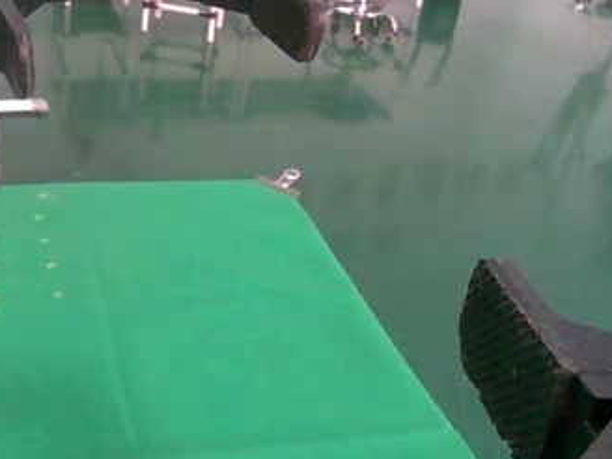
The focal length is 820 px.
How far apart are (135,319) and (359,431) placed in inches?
11.26

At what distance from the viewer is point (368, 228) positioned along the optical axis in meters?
1.900

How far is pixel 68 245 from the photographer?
104.2 centimetres

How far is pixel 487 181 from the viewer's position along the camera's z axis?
2142 millimetres

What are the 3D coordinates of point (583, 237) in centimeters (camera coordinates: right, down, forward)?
(61.4, 1.9, 198.5)

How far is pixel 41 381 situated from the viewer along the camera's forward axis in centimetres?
83.3

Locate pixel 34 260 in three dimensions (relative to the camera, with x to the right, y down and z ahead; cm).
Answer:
(-35.0, 4.0, 100.8)

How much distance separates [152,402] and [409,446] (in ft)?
0.853

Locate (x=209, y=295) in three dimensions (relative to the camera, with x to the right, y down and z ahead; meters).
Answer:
(-0.120, 0.081, 0.990)

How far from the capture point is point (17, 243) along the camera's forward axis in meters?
1.036

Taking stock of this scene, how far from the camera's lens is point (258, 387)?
0.868 metres

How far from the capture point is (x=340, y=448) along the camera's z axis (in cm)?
81.1

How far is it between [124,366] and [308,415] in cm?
20.4

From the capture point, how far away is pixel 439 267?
1.801 meters

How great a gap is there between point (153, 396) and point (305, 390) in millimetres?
159

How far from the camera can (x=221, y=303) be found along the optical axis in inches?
38.53
